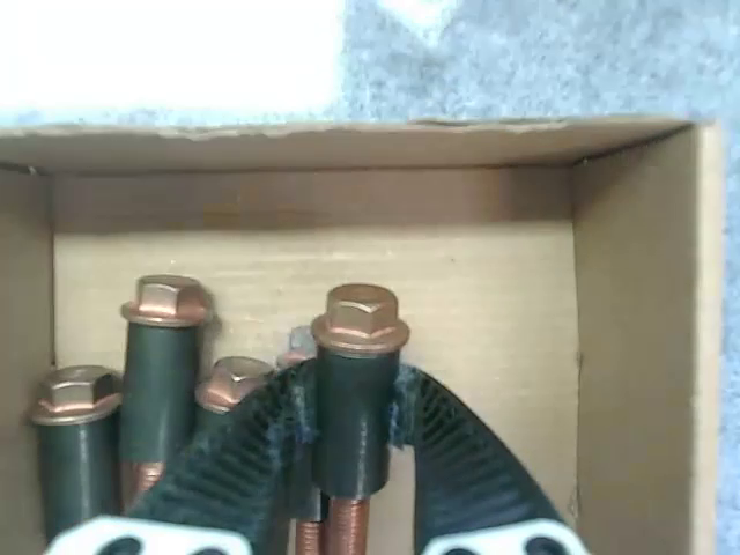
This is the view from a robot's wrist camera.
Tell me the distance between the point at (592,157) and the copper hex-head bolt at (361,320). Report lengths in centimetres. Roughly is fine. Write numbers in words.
Seven centimetres
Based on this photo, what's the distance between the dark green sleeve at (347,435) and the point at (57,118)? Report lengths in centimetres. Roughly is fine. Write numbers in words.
Eleven centimetres
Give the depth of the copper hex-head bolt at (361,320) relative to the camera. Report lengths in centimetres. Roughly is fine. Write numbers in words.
Eleven centimetres
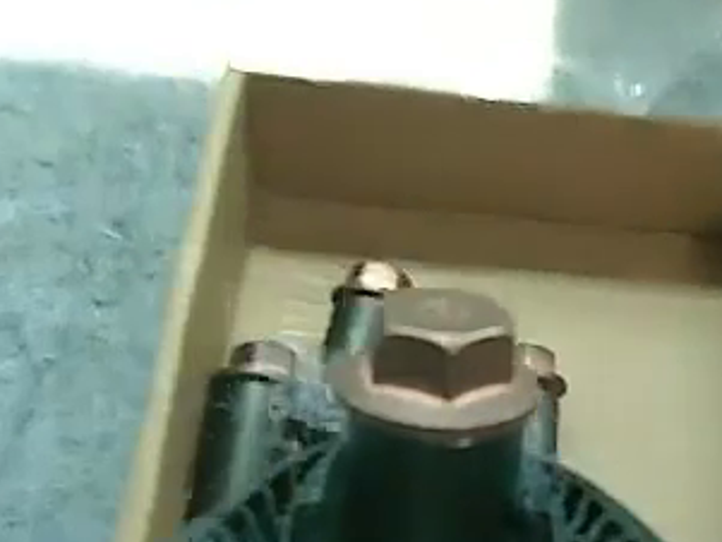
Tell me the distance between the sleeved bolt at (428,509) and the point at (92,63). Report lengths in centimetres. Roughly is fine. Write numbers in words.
Twenty-two centimetres
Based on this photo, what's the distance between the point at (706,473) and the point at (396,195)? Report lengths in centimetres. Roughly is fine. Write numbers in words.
Ten centimetres
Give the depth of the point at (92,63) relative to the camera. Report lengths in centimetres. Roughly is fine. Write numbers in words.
Thirty centimetres
